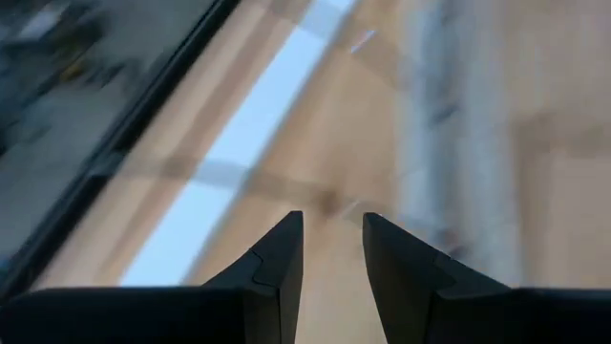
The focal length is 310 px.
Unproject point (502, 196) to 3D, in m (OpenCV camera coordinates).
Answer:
(0.130, 0.014, 0.205)

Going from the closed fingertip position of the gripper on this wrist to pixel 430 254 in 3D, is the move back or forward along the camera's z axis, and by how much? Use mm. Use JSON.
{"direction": "back", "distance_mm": 36}

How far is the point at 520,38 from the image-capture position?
10.44 inches

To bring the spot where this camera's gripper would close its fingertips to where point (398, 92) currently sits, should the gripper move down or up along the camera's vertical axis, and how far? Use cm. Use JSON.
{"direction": "up", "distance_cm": 9.1}

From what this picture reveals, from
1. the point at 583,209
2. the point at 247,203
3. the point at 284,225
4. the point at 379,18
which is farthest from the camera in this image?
the point at 379,18

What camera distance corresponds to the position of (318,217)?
0.231 meters

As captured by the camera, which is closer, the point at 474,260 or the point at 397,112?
the point at 474,260

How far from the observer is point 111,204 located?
292 millimetres

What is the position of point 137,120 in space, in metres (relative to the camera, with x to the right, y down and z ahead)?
(-0.180, -0.057, 0.325)

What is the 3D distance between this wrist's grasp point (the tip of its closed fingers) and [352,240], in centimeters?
11.2

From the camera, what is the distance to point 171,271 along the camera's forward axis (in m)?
0.230

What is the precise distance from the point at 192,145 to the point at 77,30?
104.62 inches

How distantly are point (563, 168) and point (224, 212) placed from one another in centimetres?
24.4

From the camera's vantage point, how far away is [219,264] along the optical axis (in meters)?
0.233

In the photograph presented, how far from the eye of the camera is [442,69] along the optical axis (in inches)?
10.65

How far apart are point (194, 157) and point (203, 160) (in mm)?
13

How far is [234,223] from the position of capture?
0.247 m

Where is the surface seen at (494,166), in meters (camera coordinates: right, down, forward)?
(0.131, -0.006, 0.216)

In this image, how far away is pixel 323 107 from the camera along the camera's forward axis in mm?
284

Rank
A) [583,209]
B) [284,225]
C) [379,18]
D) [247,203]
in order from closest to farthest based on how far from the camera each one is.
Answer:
[284,225], [583,209], [247,203], [379,18]

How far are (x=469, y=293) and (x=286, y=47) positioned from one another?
32.8 cm

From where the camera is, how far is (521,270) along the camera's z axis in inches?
7.12

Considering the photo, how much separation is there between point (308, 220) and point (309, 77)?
15.0 cm

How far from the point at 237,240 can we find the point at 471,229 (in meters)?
0.166

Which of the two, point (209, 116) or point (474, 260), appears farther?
point (209, 116)

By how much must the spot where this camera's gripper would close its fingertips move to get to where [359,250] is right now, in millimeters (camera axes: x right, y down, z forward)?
(25, 33, 101)

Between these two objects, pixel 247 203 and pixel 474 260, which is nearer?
pixel 474 260
